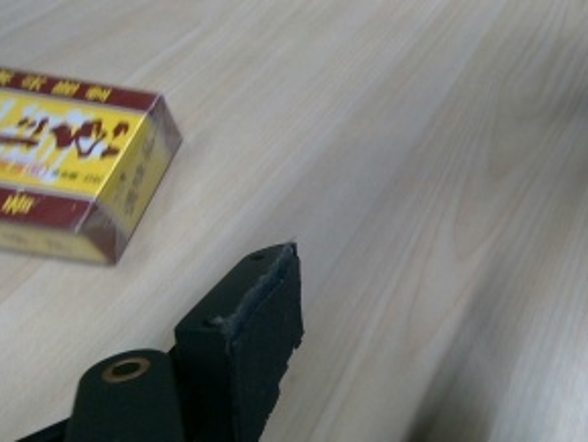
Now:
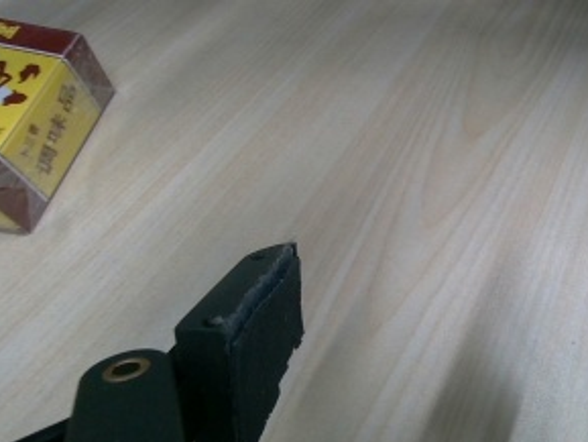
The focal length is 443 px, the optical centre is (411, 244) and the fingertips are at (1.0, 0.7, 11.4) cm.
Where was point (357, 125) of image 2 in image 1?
[393, 166]
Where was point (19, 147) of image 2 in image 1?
[112, 193]
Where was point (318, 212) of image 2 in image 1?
[361, 245]
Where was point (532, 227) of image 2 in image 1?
[555, 258]
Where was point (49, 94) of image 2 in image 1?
[136, 147]
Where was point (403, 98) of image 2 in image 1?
[434, 142]
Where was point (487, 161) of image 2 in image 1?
[512, 199]
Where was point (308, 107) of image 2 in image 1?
[349, 151]
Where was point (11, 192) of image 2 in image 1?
[104, 231]
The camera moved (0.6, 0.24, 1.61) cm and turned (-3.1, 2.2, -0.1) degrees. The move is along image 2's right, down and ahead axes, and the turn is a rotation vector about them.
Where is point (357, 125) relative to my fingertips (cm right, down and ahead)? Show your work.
Match in image 1: (393, 166)
Lens distortion: small
Corrected for the turn = (393, 166) rotated by (3.1, -2.2, 0.1) degrees = (376, 141)
Parallax in x = 376 - 357 = 19 px
Pixels from centre = 376 - 411 = -35 px
Depth = (focal length × move right - pixels from centre × move ahead) / parallax = (443 × 0.6 - (-35) × 1.61) / 19 = (265.8 - (-56.35)) / 19 = 322.15 / 19 = 17.0 cm
Right of the camera = (x - centre x) × depth / focal length = (357 - 411) × 17.0 / 443 = -2.1 cm
Down from the camera = (y - centre y) × depth / focal length = (125 - 244) × 17.0 / 443 = -4.6 cm
Offset = (right, down, depth) - fingertips = (-2.1, -4.6, 17.0) - (1.0, 0.7, 11.4) = (-3.1, -5.3, 5.6) cm
Between the fingers? no
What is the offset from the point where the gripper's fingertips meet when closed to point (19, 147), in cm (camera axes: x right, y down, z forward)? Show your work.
Match in image 1: (112, 193)
Lens distortion: small
Corrected for the turn = (112, 193) rotated by (3.1, -2.2, 0.1) degrees = (84, 166)
Parallax in x = 84 - 19 = 65 px
Pixels from centre = 84 - 411 = -327 px
Depth = (focal length × move right - pixels from centre × move ahead) / parallax = (443 × 0.6 - (-327) × 1.61) / 65 = (265.8 - (-526.47)) / 65 = 792.27 / 65 = 12.2 cm
Right of the camera = (x - centre x) × depth / focal length = (19 - 411) × 12.2 / 443 = -10.8 cm
Down from the camera = (y - centre y) × depth / focal length = (147 - 244) × 12.2 / 443 = -2.7 cm
Offset = (right, down, depth) - fingertips = (-10.8, -2.7, 12.2) - (1.0, 0.7, 11.4) = (-11.8, -3.4, 0.8) cm
Between the fingers? no
